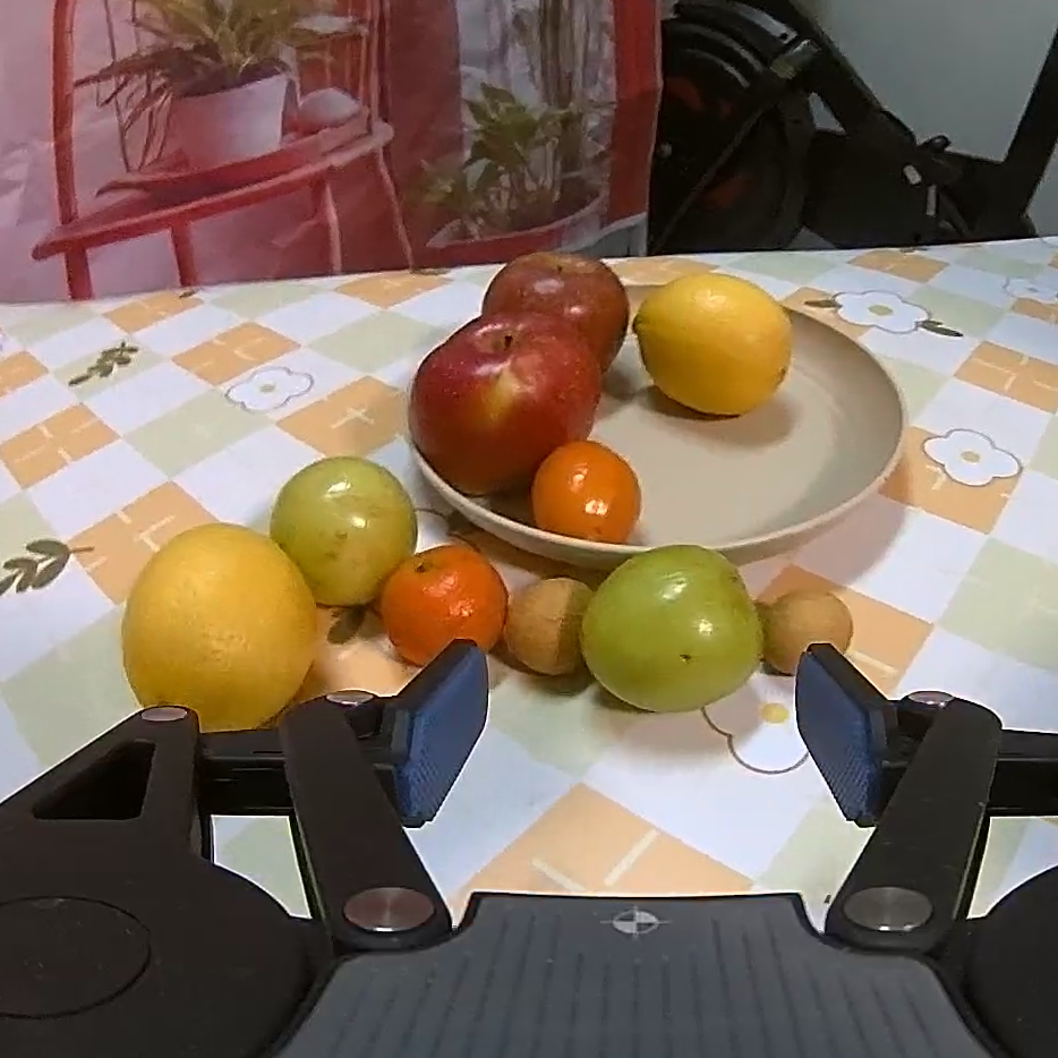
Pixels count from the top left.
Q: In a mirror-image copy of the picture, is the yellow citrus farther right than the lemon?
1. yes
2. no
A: 1
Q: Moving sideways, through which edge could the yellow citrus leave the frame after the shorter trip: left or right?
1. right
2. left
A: 2
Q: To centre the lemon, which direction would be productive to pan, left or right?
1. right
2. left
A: 1
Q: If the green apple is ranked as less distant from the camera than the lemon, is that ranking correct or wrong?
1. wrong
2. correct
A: 2
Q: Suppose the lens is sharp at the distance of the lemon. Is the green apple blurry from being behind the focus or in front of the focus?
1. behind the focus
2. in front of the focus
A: 2
